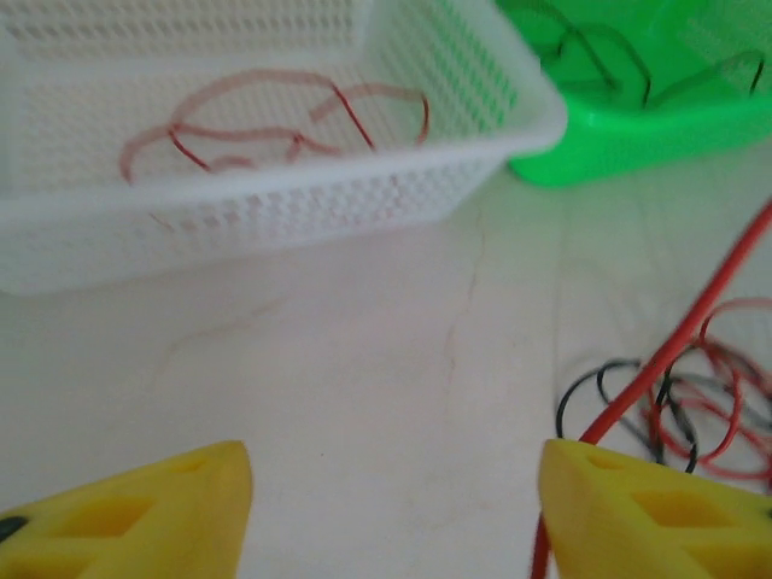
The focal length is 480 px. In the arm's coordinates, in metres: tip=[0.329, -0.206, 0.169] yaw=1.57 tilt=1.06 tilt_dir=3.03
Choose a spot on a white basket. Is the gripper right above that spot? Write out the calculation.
White basket: at (98, 71)
Spot straight below the gripper: (329, 551)
Offset right in the image ≈ -0.193 m
Offset up in the image ≈ 0.308 m
Image right, in the arm's axes = (cos(yaw), sin(yaw)) = (cos(1.57), sin(1.57)) = (0.001, 1.000)
Image up, in the arm's axes = (-sin(yaw), cos(yaw)) = (-1.000, 0.001)
Move = offset right × image right + offset up × image up = -0.193 × (0.001, 1.000) + 0.308 × (-1.000, 0.001) = (-0.308, -0.193) m
Target = tip + move = (0.329, -0.206) + (-0.308, -0.193) = (0.021, -0.399) m
Distance to move = √((-0.308)² + (-0.193)²) = 0.363 m
Lined up (within 0.02 m)? 0.363 ≥ 0.02, so no
